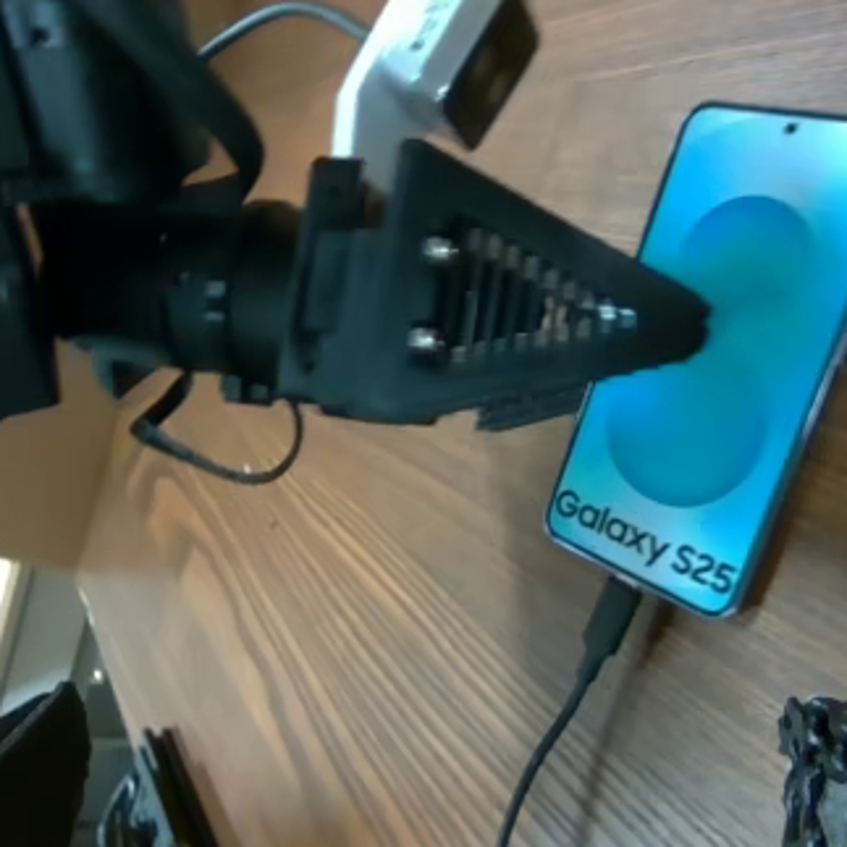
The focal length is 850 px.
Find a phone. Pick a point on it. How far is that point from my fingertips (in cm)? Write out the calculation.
Where the fingertips would meet: pixel (438, 737), depth ≈ 9.5 cm
Phone: pixel (782, 190), depth ≈ 25.0 cm
Forward = object depth - fingertip depth = 25.0 - 9.5 = 15.5 cm
Right of the fingertips ≈ 10.1 cm
Down from the fingertips ≈ -10.4 cm
Distance = √(forward² + right² + down²) = √(15.5² + 10.1² + (-10.4)²) = 21.2 cm
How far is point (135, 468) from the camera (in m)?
0.813
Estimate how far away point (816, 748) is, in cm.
9.1
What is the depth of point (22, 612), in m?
2.090
